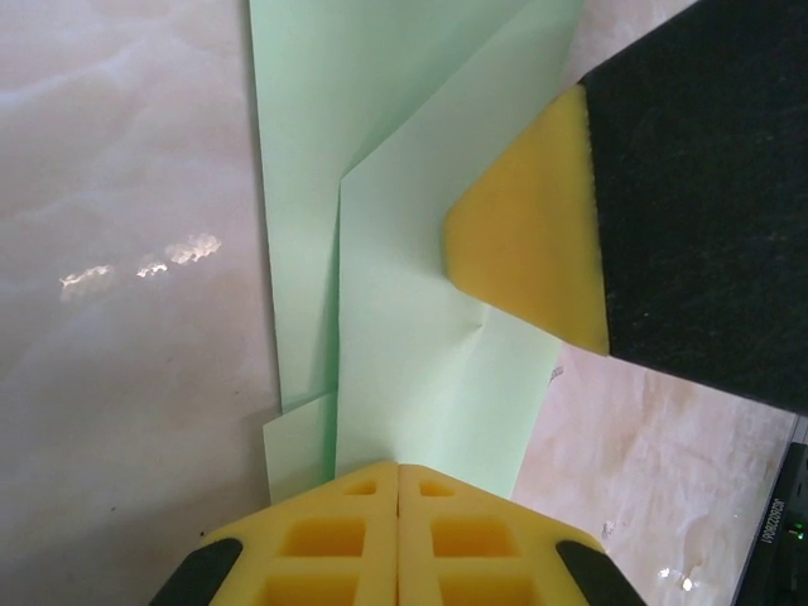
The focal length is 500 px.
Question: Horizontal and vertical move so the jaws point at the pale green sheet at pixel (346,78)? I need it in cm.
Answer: Left 1.1 cm, up 7.0 cm

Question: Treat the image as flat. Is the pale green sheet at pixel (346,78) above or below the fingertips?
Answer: Above

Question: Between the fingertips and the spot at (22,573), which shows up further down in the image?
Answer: The spot at (22,573)

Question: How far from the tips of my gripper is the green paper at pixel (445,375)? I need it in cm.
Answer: ~3.0 cm

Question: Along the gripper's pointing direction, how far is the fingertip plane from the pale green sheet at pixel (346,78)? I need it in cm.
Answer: ~3.8 cm

